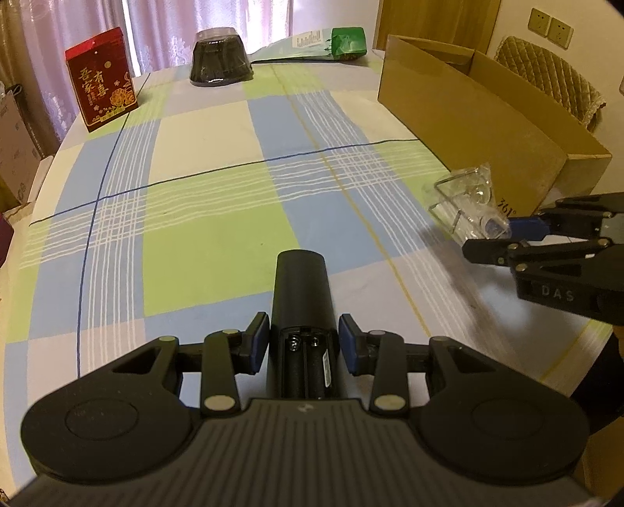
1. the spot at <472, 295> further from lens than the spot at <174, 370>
Yep
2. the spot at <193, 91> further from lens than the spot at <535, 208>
Yep
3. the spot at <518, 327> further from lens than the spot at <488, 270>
Nope
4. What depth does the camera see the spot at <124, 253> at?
0.245 m
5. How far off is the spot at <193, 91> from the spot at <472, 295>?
0.541 m
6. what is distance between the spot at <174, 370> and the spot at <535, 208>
0.320 m
